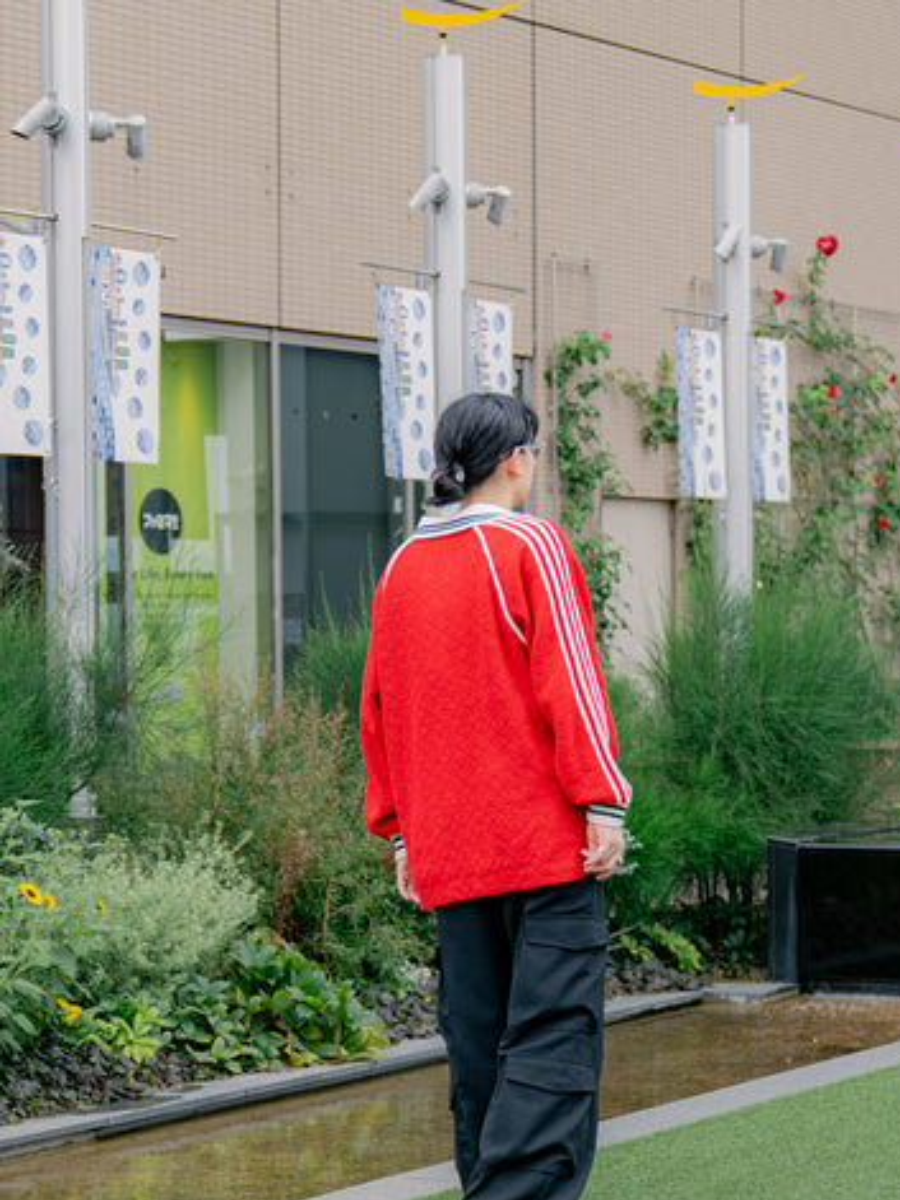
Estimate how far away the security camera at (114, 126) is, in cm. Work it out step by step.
Edges: (88, 136), (146, 136)
True size ≈ 24.8 cm
Size in pixels = 146 - 88 = 58 px
Focal length ≈ 2410 px
Distance = focal length × true size / size in pixels = 2410 × 24.8 / 58 = 1030.5 cm
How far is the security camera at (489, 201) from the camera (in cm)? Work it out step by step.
Edges: (464, 197), (511, 197)
True size ≈ 25.5 cm
Size in pixels = 511 - 464 = 47 px
Distance = focal length × true size / size in pixels = 2410 × 25.5 / 47 = 1307.6 cm
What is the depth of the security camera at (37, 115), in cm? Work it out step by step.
Edges: (16, 137), (56, 99)
True size ≈ 22.1 cm
Size in pixels = √((56 - 16)² + (137 - 99)²) = 55 px
Distance = focal length × true size / size in pixels = 2410 × 22.1 / 55 = 968.4 cm
